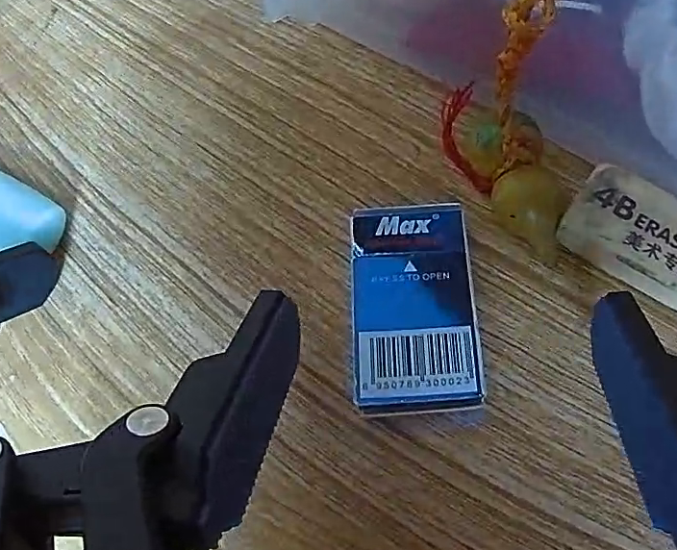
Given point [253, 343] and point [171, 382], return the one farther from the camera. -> point [171, 382]
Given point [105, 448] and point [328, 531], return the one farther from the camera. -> point [328, 531]
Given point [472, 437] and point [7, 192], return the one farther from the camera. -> point [7, 192]
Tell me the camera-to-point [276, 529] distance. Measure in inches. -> 4.7
